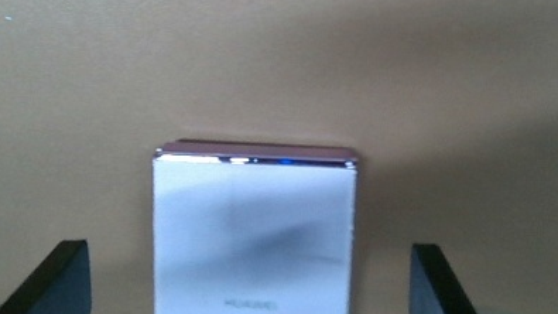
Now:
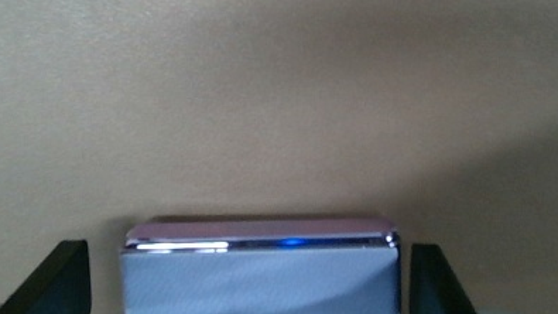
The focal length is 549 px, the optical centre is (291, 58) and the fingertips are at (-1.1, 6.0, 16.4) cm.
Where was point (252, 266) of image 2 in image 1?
[250, 177]
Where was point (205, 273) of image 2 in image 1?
[216, 179]
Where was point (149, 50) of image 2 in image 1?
[183, 14]
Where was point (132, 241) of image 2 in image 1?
[162, 150]
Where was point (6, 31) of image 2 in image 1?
out of view
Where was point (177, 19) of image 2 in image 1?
out of view
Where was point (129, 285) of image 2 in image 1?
[158, 182]
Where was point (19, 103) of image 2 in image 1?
[82, 47]
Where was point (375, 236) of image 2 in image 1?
[340, 161]
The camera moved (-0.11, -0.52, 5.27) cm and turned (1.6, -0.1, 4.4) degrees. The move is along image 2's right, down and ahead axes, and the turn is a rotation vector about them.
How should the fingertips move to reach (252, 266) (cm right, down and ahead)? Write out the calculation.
In image 1: (250, 177)
Lens distortion: small
Corrected for the turn = (250, 177) rotated by (-1.6, 0.1, -4.4) degrees = (261, 196)
Parallax in y = 196 - 266 = -70 px
Pixels from centre = 196 - 58 = 138 px
Depth = (focal length * move down - pixels from centre * move ahead) / parallax = (549 * (-0.52) - 138 * 5.27) / (-70) = (-285.48 - 727.26) / (-70) = -1012.74 / (-70) = 14.5 cm
Right of the camera = (x - centre x) * depth / focal length = (252 - 291) * 14.5 / 549 = -1.0 cm
Down from the camera = (y - centre y) * depth / focal length = (266 - 58) * 14.5 / 549 = 5.5 cm
Offset = (right, down, depth) - fingertips = (-1.0, 5.5, 14.5) - (-1.1, 6.0, 16.4) = (0.1, -0.5, -1.9) cm
Between the fingers? yes
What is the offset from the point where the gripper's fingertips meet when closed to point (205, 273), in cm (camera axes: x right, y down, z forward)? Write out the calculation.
In image 1: (216, 179)
Lens distortion: small
Corrected for the turn = (216, 179) rotated by (-1.6, 0.1, -4.4) degrees = (227, 201)
Parallax in y = 201 - 273 = -72 px
Pixels from centre = 201 - 58 = 143 px
Depth = (focal length * move down - pixels from centre * move ahead) / parallax = (549 * (-0.52) - 143 * 5.27) / (-72) = (-285.48 - 753.61) / (-72) = -1039.09 / (-72) = 14.4 cm
Right of the camera = (x - centre x) * depth / focal length = (205 - 291) * 14.4 / 549 = -2.3 cm
Down from the camera = (y - centre y) * depth / focal length = (273 - 58) * 14.4 / 549 = 5.6 cm
Offset = (right, down, depth) - fingertips = (-2.3, 5.6, 14.4) - (-1.1, 6.0, 16.4) = (-1.2, -0.4, -2.0) cm
Between the fingers? yes
